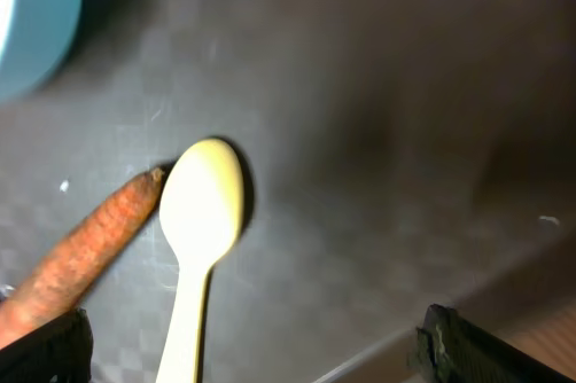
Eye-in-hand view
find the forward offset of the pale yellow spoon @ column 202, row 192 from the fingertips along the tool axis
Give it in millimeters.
65

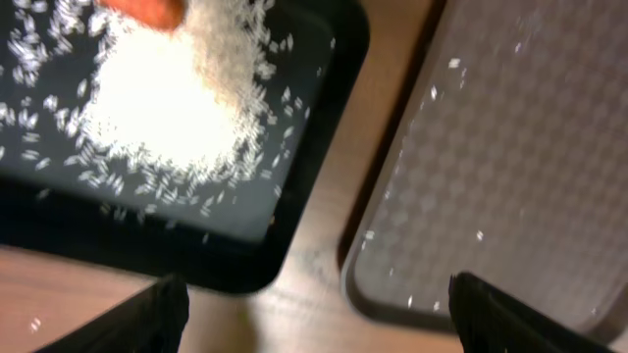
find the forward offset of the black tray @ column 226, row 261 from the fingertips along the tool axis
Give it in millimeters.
108

